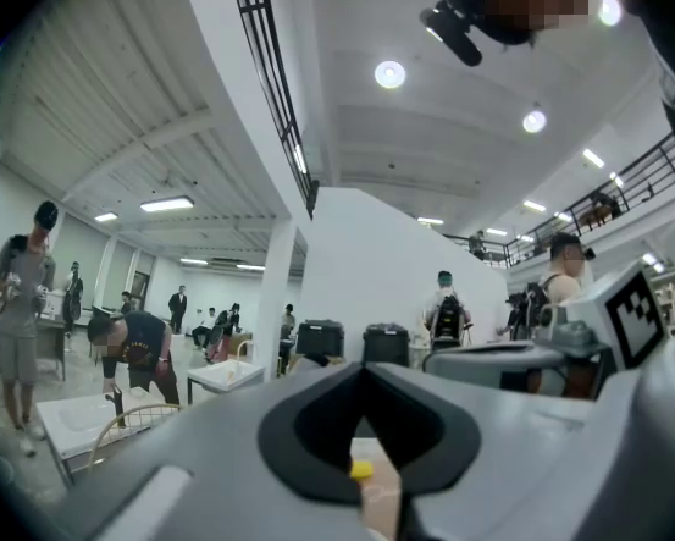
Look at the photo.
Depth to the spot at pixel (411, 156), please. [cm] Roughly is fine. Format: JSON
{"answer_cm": 508}
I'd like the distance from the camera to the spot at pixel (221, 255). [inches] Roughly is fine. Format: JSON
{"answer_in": 185}
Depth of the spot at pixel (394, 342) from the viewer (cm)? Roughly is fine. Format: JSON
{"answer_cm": 210}
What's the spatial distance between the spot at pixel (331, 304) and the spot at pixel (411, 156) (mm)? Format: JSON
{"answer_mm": 5339}
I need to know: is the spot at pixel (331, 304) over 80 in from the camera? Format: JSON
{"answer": true}
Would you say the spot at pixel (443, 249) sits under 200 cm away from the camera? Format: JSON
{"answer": false}
